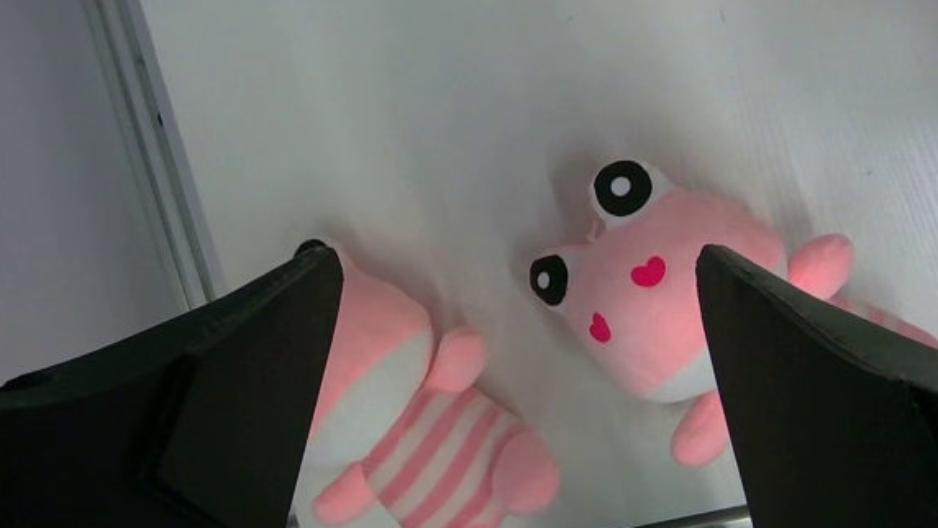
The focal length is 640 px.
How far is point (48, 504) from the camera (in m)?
0.061
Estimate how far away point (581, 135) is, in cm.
37.9
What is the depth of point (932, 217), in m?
0.346
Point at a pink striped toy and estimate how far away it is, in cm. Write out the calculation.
Position in the image: (414, 438)
Endpoints: (381, 502), (475, 331)
Span in pixels = sqrt((475 - 381)^2 + (502 - 331)^2) = 195 px
Actual span: about 10.3 cm
Depth = focal length * actual span / span in pixels = 640 * 10.3 / 195 = 33.8 cm
